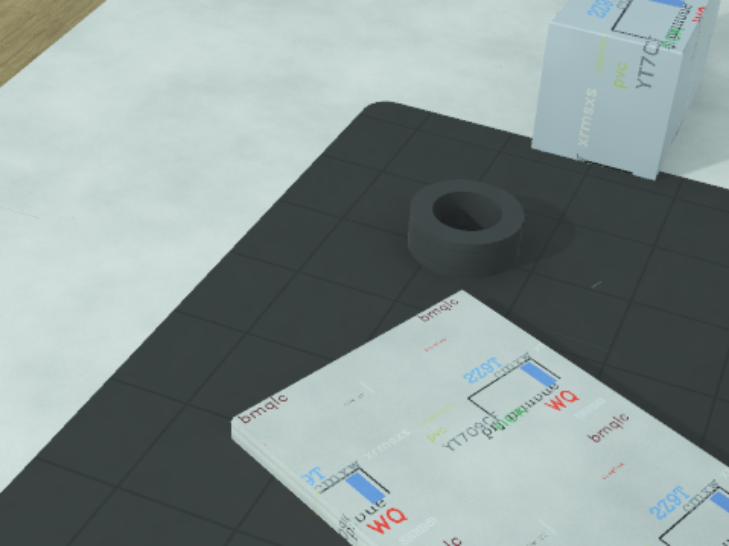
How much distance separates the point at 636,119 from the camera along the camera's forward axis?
1.890 feet

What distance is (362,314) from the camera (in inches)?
19.55

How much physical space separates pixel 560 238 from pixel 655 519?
183mm

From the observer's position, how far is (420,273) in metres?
0.521

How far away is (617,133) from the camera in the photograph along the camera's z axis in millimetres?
585

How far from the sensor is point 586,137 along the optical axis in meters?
0.594

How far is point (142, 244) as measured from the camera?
53.4cm

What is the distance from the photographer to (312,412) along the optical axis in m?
0.433

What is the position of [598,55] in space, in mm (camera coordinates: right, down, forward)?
(115, -107, 566)

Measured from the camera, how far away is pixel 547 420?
0.434m

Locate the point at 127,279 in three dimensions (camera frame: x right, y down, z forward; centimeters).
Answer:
(-10.2, 0.3, 51.3)

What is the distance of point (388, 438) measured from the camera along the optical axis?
0.424 m

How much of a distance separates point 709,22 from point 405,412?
32.1 centimetres

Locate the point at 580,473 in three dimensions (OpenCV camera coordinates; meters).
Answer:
(0.077, 0.072, 0.412)
